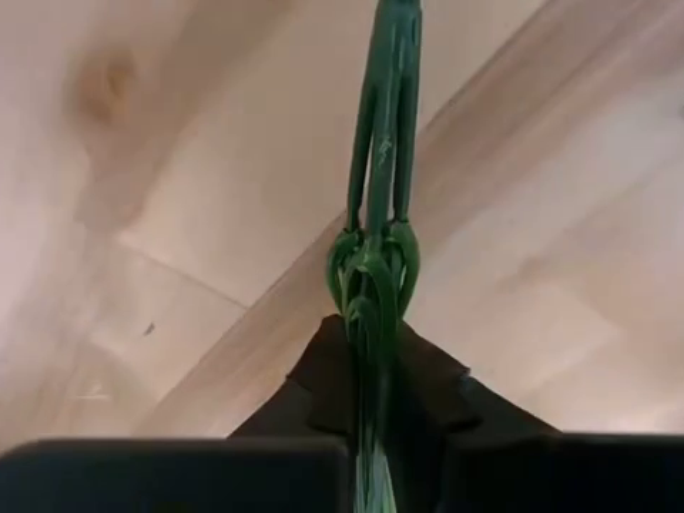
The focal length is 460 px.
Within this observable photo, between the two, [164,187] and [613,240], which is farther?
[613,240]

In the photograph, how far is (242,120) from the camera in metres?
0.092

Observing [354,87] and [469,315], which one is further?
[469,315]

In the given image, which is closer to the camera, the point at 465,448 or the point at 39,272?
the point at 465,448

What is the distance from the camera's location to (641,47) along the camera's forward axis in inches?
3.55

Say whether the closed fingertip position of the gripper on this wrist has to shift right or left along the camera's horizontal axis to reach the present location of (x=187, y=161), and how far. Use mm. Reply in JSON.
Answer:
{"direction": "left", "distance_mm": 37}

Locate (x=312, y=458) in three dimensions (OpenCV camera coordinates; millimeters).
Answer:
(-2, 15, 34)

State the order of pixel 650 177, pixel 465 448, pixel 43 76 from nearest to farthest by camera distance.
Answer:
pixel 465 448 → pixel 43 76 → pixel 650 177

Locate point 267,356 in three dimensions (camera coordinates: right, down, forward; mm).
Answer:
(-23, 31, 139)

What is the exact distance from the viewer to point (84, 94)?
8.6 cm

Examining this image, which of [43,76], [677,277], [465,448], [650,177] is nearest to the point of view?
[465,448]

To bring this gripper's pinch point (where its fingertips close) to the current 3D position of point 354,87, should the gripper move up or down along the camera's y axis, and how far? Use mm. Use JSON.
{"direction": "up", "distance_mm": 53}

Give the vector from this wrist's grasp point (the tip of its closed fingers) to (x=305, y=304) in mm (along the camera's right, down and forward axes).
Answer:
(-14, -7, 16)

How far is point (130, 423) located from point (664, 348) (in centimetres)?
17.9

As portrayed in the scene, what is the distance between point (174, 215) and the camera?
4.13 inches

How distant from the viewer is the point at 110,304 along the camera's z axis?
120mm

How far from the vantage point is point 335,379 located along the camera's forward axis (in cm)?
7.1

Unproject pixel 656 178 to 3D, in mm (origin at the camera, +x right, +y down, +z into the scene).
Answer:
(72, -18, 109)

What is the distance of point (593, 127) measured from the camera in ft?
0.328

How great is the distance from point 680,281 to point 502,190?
6.5 cm

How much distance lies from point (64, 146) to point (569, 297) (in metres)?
0.132

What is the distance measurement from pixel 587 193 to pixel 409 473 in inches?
3.04

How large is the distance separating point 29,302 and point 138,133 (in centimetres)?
6.2

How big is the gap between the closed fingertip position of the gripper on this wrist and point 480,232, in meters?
0.040

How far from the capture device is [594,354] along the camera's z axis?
5.89 inches

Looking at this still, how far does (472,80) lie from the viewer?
0.091 metres

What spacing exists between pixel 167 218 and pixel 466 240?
72mm
